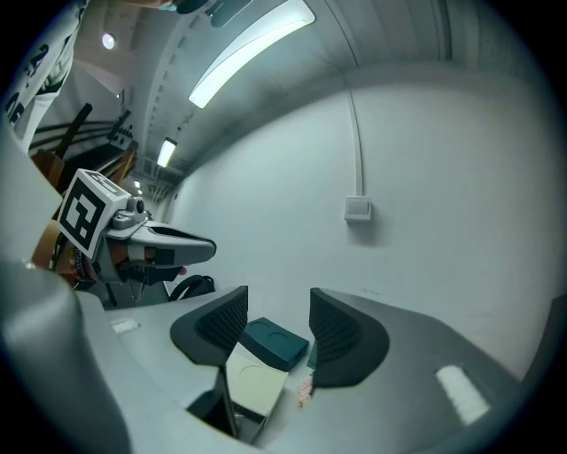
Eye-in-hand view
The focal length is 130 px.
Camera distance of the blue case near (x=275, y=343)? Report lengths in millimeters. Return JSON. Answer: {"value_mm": 373}
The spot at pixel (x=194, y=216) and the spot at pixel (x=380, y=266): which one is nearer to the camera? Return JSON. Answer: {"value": "spot at pixel (x=380, y=266)"}
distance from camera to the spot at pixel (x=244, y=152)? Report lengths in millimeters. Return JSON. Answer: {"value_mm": 1057}
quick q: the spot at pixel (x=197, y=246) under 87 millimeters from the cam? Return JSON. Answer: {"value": false}
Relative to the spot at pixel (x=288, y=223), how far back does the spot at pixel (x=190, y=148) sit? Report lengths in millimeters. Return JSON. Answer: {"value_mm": 1418}
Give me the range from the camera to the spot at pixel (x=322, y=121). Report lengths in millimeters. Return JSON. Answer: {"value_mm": 640}
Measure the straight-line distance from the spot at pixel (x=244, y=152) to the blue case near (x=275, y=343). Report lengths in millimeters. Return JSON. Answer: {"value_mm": 1267}
